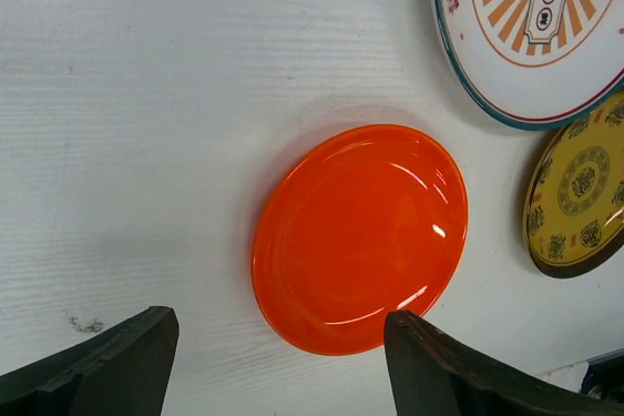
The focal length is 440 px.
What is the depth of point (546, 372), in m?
0.436
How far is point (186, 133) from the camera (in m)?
0.212
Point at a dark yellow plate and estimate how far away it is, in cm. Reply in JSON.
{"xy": [587, 183], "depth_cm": 33.9}
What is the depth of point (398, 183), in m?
0.262
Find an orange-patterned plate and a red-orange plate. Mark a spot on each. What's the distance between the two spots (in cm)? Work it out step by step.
Orange-patterned plate: at (549, 44), depth ≈ 27.1 cm
Red-orange plate: at (361, 239), depth ≈ 27.0 cm
Gap in the image plane ≈ 17.2 cm
Depth gap = 27.1 - 27.0 = 0.1 cm
Total distance = √(gap in the image plane² + depth gap²) = √(17.2² + 0.1²) = 17.2 cm
